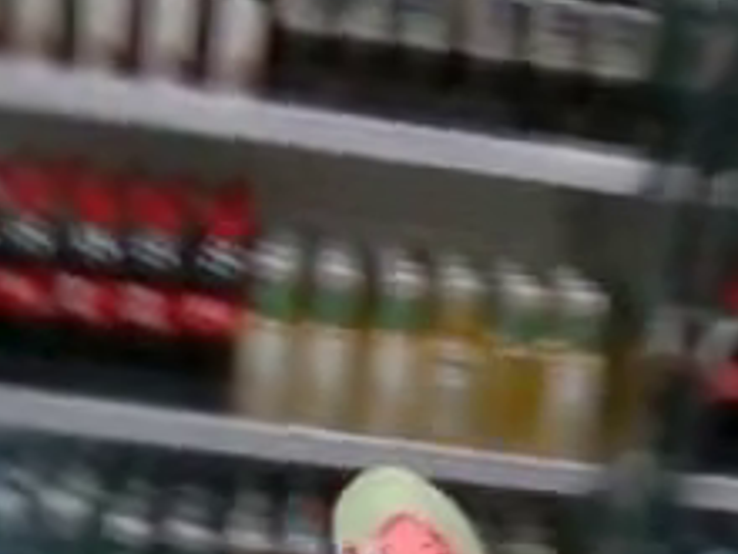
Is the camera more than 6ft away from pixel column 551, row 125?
No
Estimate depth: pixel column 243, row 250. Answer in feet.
Around 4.3ft
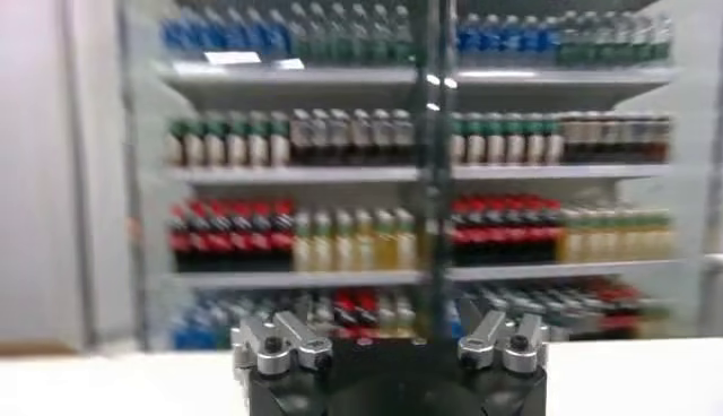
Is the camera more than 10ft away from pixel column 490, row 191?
No
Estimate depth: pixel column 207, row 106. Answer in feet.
Around 5.2ft
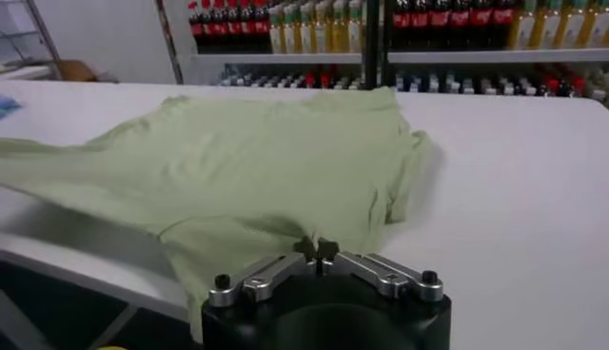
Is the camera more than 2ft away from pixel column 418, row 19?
Yes
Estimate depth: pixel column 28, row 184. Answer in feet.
Around 1.2ft
